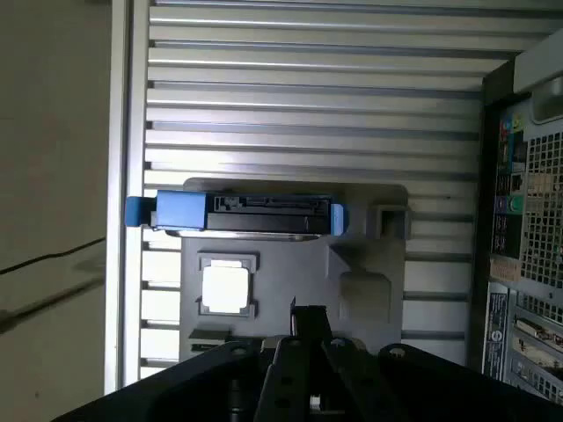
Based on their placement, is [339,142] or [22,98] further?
[22,98]

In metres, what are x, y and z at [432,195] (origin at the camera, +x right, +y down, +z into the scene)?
(0.152, -0.020, 0.350)

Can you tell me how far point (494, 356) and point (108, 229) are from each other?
391 mm

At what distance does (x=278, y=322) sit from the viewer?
0.34 m

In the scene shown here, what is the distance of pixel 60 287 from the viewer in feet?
3.82

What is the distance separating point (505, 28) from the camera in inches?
13.63

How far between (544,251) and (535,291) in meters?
0.03

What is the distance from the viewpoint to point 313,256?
0.34m

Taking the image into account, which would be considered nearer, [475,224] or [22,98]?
[475,224]

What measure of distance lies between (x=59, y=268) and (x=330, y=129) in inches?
45.99

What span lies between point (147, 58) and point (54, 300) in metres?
1.12

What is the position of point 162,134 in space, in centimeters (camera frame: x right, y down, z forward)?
(-12.1, -8.3, 35.3)

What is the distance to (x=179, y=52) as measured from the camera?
353 millimetres

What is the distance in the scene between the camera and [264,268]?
338 millimetres

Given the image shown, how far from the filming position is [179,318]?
1.148 feet

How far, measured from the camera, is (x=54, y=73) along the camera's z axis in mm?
1165

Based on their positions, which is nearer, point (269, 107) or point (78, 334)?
point (269, 107)

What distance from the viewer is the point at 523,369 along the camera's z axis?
28.1 centimetres

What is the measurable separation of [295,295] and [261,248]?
0.183 feet

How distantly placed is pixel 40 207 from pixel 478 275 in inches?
51.28

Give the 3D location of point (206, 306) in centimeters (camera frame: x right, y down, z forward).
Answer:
(-7.2, 8.7, 33.3)
